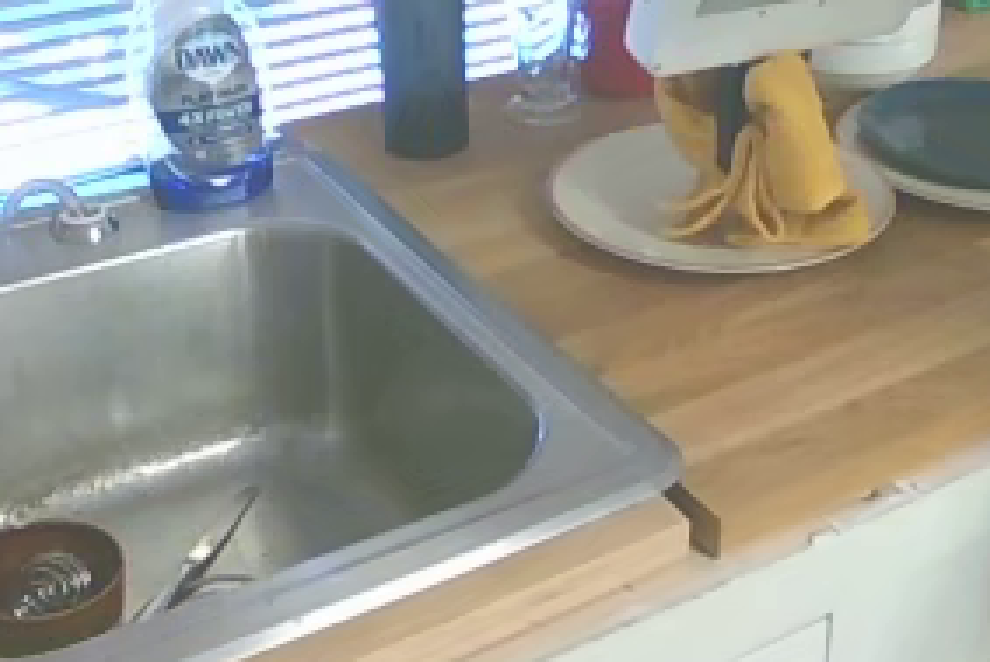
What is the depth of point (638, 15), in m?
0.859
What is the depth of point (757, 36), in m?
0.882
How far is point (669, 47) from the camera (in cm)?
85.8
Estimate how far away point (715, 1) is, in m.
0.856
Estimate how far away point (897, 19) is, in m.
0.920
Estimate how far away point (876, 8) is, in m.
0.908
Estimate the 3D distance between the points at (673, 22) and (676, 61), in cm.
2.9
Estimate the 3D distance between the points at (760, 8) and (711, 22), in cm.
3.5
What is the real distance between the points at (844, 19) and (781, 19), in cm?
5.0
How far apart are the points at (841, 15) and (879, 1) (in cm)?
2.9
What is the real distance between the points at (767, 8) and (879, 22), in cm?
9.4
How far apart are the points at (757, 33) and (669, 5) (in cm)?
7.4
